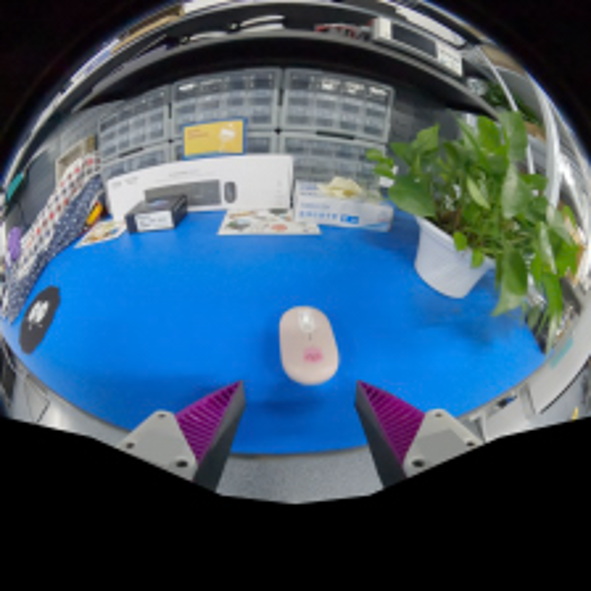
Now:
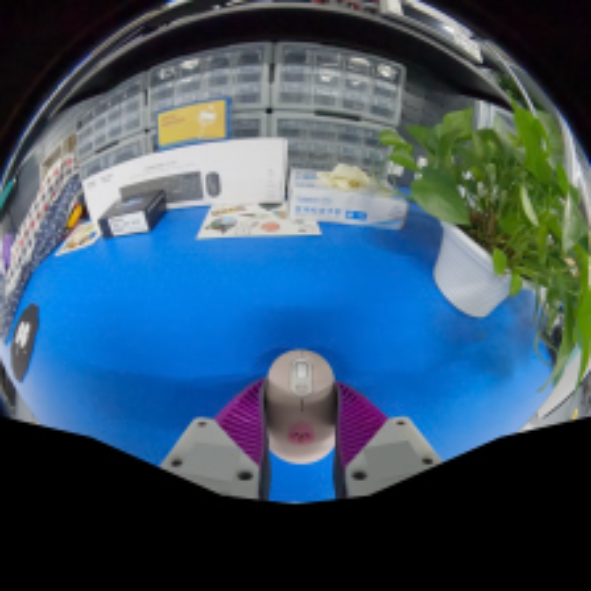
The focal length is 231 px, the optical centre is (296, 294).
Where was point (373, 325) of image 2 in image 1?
[362, 297]
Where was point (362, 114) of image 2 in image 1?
[356, 134]
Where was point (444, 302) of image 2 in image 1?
[425, 287]
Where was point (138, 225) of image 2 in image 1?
[164, 222]
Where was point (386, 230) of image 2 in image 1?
[376, 232]
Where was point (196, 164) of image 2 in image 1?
[216, 174]
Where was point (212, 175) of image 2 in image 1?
[229, 184]
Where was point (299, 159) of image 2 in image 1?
[302, 173]
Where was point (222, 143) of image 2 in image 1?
[239, 157]
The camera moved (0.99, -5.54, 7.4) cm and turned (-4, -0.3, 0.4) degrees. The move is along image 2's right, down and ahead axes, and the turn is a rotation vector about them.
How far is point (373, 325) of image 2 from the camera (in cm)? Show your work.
In image 1: (362, 297)
Lens distortion: small
Corrected for the turn = (362, 297) rotated by (4, 0.3, -0.4) degrees = (363, 280)
Shift in y = 280 - 325 = -45 px
Pixels from centre = 280 - 294 = -14 px
Depth = (focal length · move down - pixels from centre · move ahead) / shift = (231 · (-5.54) - (-14) · 7.4) / (-45) = (-1279.74 - (-103.6)) / (-45) = -1176.14 / (-45) = 26.1 cm
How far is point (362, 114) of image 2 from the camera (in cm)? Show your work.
In image 1: (356, 134)
Lens distortion: too large to triangulate
Depth by eye ≈ 36.8 cm
